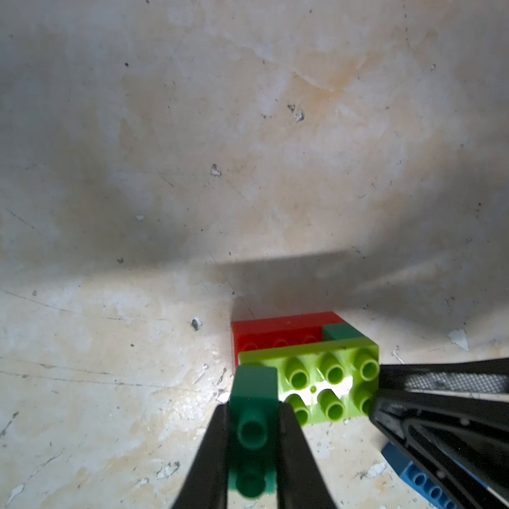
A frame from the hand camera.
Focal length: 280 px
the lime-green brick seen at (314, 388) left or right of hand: right
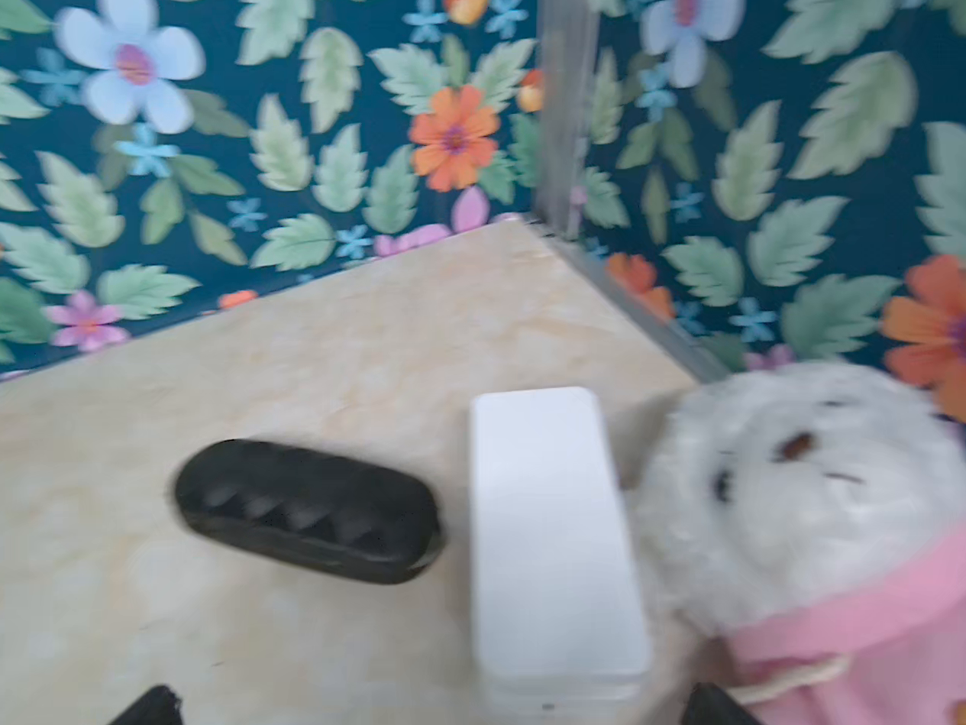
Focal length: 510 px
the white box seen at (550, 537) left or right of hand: right
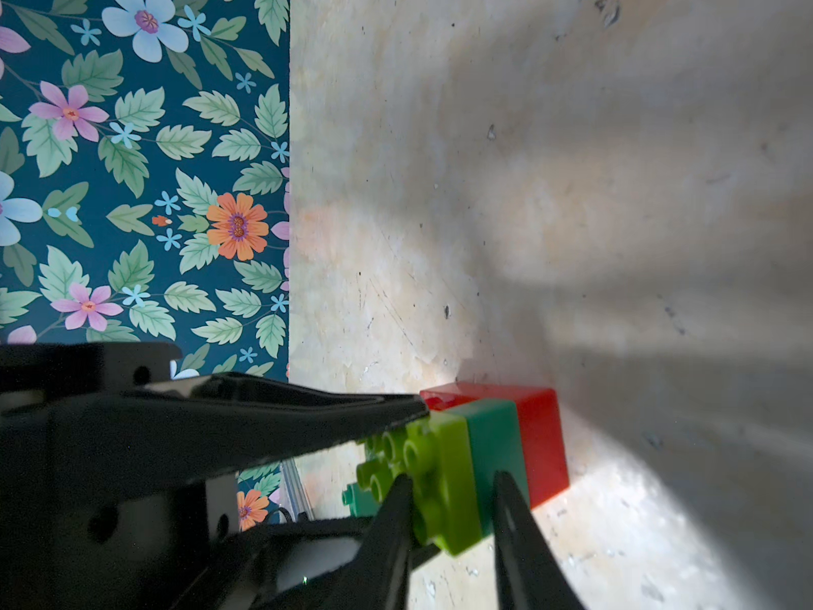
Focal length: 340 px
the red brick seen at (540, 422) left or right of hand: right
